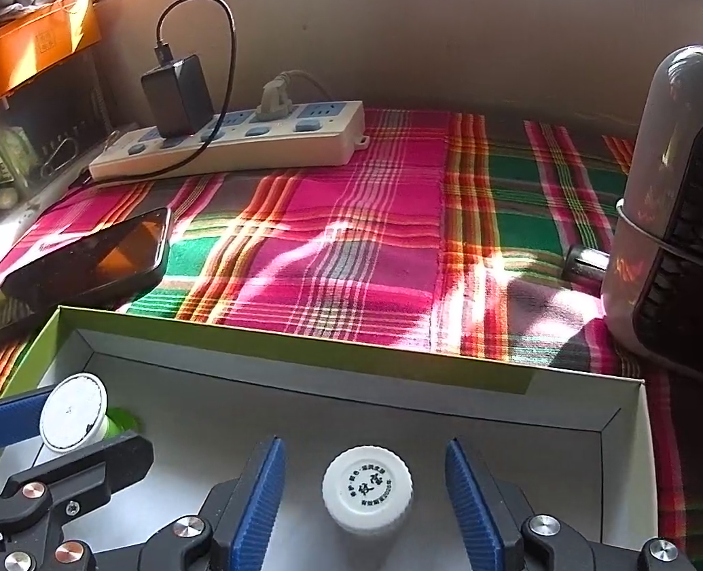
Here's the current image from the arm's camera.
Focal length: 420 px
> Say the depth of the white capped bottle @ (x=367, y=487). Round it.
The white capped bottle @ (x=367, y=487) sits about 11 centimeters away.
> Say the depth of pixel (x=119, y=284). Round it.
Pixel (x=119, y=284) sits about 21 centimeters away.
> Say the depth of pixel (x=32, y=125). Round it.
Pixel (x=32, y=125) sits about 36 centimeters away.
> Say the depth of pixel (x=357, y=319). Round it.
Pixel (x=357, y=319) sits about 18 centimeters away.
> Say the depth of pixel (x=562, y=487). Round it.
Pixel (x=562, y=487) sits about 12 centimeters away.
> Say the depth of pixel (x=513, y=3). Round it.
Pixel (x=513, y=3) sits about 30 centimeters away.
